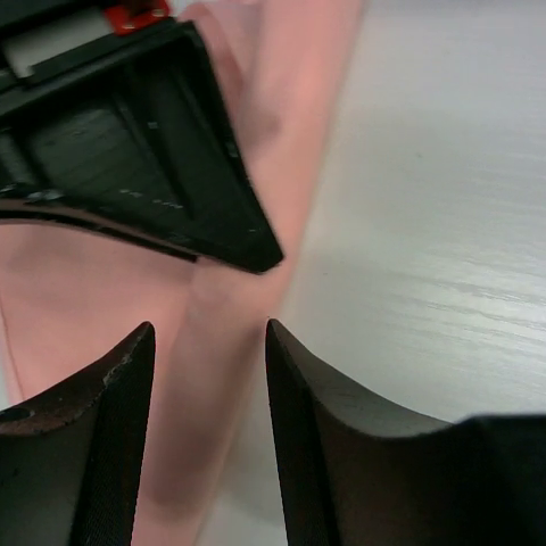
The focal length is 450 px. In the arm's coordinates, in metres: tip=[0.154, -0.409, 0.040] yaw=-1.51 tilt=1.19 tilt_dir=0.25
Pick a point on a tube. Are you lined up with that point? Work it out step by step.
Tube: pixel (216, 375)
Spot straight below the gripper: (228, 337)
Offset right in the picture ≈ -0.007 m
Offset up in the picture ≈ -0.014 m
Picture right, in the arm's axes = (cos(yaw), sin(yaw)) = (cos(-1.51), sin(-1.51)) = (0.061, -0.998)
Picture up, in the arm's axes = (-sin(yaw), cos(yaw)) = (0.998, 0.061)
Move = offset right * picture right + offset up * picture up = -0.007 * (0.061, -0.998) + (-0.014) * (0.998, 0.061) = (-0.014, 0.006) m
Target = tip + move = (0.154, -0.409) + (-0.014, 0.006) = (0.140, -0.403) m
Distance to move = sqrt((-0.014)^2 + 0.006^2) = 0.015 m
Lined up (within 0.02 m)? 0.015 < 0.02, so yes
